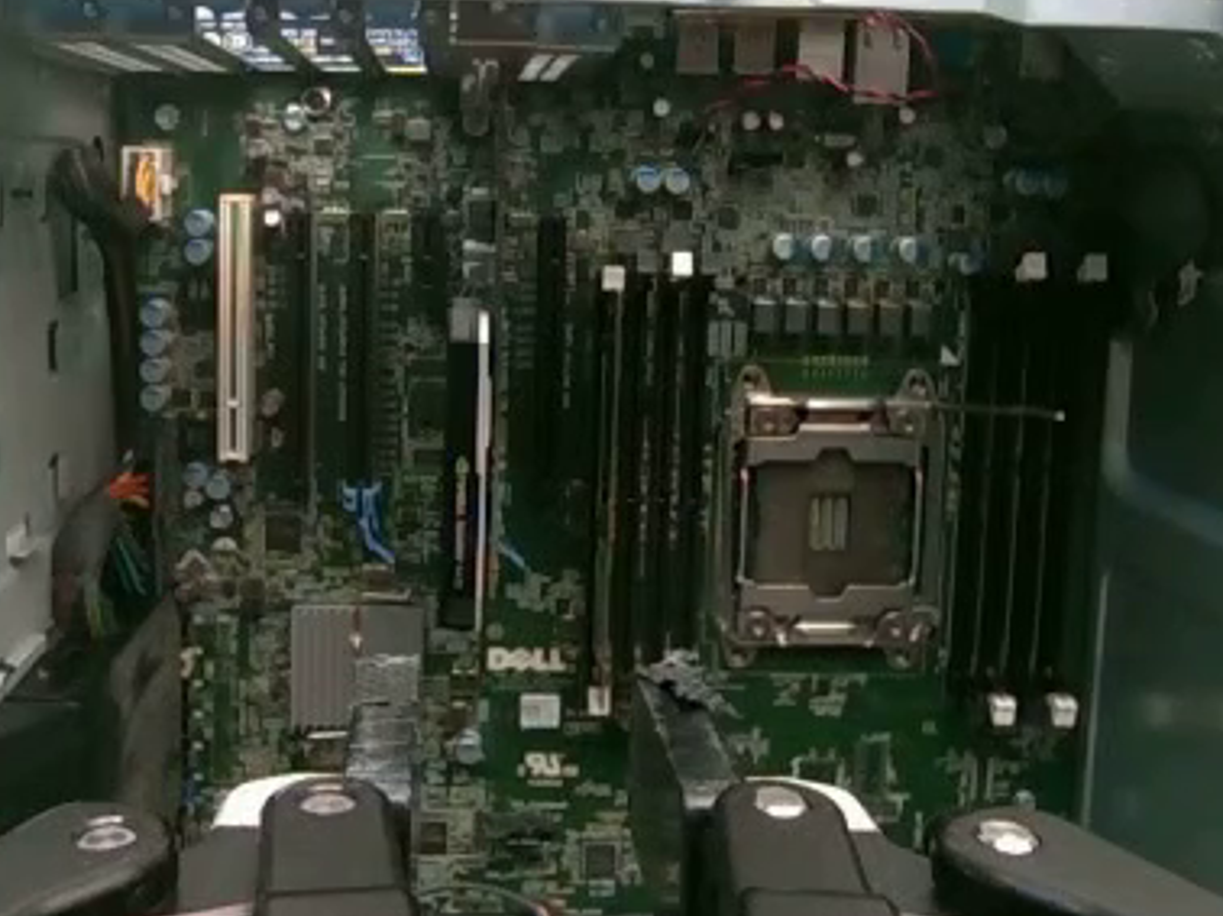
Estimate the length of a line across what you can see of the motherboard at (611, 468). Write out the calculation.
Physical size ≈ 30.6 cm
Opposite edges: (165, 521), (1078, 413)
Size in the image = sqrt((1078 - 165)^2 + (521 - 413)^2) = 919 px
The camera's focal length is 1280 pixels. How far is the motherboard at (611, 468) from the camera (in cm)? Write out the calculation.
Distance = focal length * physical size / size in the image = 1280 * 30.6 / 919 = 42.6 cm
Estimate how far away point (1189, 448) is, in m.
0.38
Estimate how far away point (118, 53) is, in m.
0.34
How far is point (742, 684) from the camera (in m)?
0.43
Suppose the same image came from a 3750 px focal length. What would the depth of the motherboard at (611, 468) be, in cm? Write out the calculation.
Distance = focal length * physical size / size in the image = 3750 * 30.6 / 919 = 124.9 cm
